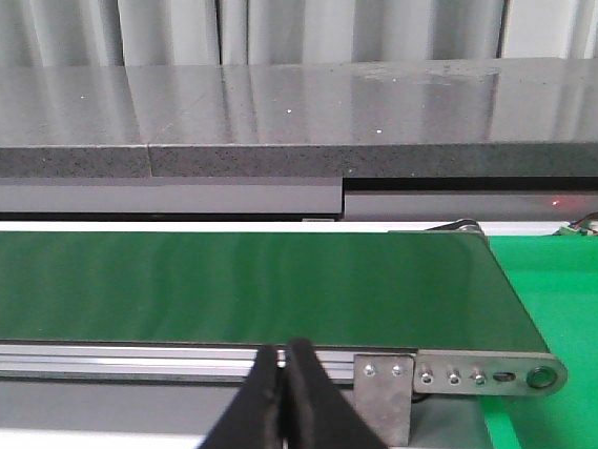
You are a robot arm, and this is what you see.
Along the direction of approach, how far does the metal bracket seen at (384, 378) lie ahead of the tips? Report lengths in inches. About 6.0in, forward only.
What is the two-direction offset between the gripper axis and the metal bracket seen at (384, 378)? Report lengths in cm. Move 5.6cm to the right and 10.7cm down.
